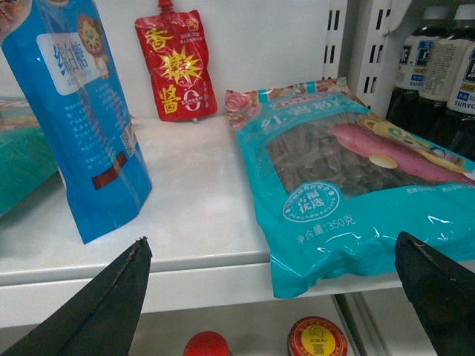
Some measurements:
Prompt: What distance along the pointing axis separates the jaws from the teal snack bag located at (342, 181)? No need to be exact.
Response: 12cm

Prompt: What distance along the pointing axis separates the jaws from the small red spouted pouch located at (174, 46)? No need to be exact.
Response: 40cm

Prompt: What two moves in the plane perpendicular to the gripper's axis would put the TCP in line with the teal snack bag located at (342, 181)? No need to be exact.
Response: Right 7cm; down 4cm

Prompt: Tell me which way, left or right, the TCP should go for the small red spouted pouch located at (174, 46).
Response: Left

